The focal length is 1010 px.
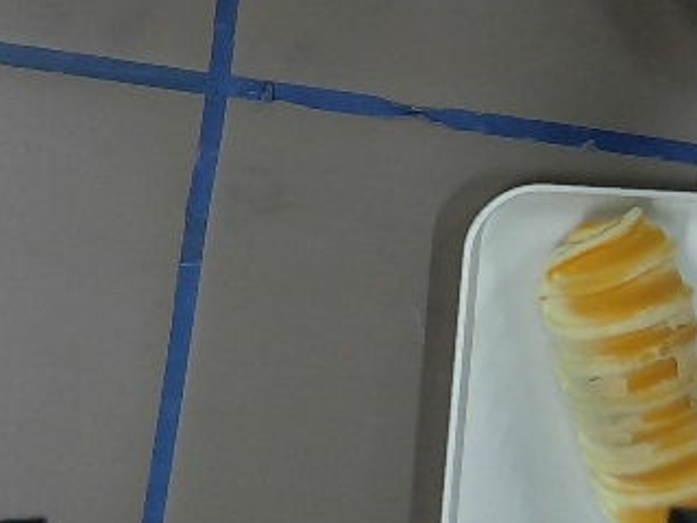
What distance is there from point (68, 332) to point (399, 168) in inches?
6.71

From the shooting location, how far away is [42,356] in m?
0.466

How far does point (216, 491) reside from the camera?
0.491m

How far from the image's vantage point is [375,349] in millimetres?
486

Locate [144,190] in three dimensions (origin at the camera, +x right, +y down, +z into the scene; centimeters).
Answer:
(-9.3, -3.2, 45.5)

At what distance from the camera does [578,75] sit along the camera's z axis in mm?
471

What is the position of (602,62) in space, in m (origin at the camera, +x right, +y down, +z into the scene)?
(0.117, -0.092, 0.471)

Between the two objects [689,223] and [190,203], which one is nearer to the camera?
[190,203]

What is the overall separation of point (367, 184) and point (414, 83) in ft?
0.167

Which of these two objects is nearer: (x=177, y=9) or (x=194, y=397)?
(x=177, y=9)

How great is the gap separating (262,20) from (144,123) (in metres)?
0.070

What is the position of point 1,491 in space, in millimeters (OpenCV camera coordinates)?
(-163, 108, 477)

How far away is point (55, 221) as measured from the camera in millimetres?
453

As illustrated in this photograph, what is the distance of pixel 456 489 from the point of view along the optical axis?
1.651 ft

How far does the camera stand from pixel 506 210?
47.8 cm

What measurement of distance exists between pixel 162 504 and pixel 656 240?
0.848 ft

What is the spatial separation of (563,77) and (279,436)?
21.4 cm

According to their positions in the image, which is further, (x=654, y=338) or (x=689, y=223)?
(x=689, y=223)

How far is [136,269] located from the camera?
18.22 inches

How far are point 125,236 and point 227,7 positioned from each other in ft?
0.374

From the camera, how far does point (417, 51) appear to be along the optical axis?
1.504 ft
